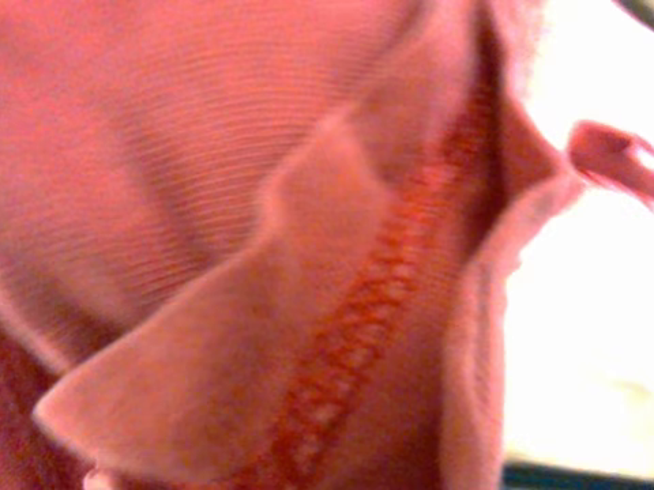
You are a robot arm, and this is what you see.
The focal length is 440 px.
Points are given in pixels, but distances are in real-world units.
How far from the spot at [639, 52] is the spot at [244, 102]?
approx. 17.1 centimetres
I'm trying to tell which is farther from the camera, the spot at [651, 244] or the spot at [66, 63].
the spot at [651, 244]
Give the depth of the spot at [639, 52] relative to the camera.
approx. 19.2 centimetres
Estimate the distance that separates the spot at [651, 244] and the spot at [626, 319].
approx. 6.0 centimetres
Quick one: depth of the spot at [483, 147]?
approx. 19.7 centimetres
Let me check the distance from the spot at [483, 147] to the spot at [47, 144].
approx. 18.4 centimetres
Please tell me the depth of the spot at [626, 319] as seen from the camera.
approx. 28.4 centimetres
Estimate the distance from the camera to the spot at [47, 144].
approx. 17.7 centimetres
